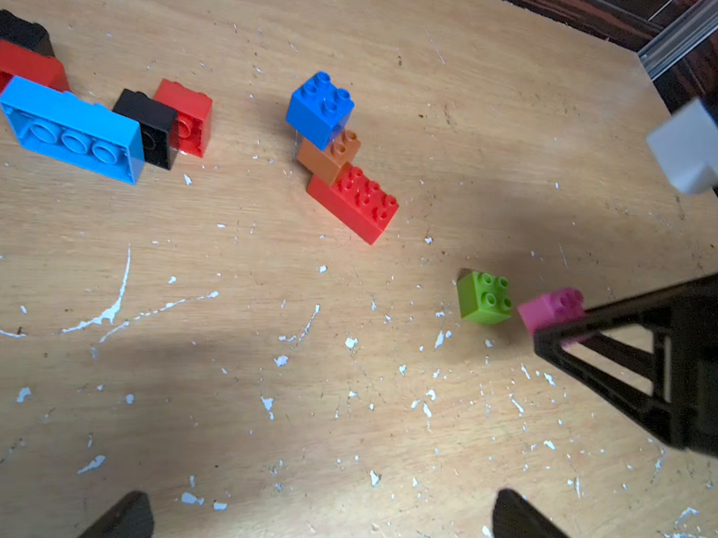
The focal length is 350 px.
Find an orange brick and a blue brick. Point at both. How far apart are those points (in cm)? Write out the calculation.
Orange brick: at (327, 162), depth ≈ 23.8 cm
Blue brick: at (70, 130), depth ≈ 19.7 cm
Difference in the image plane ≈ 14.7 cm
Depth difference = 23.8 − 19.7 = 4.1 cm
Straight-line distance = √(difference in the image plane² + depth difference²) = √(14.7² + 4.1²) = 15.3 cm
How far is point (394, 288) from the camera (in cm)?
26.4
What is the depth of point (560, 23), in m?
0.550
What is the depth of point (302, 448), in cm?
20.4
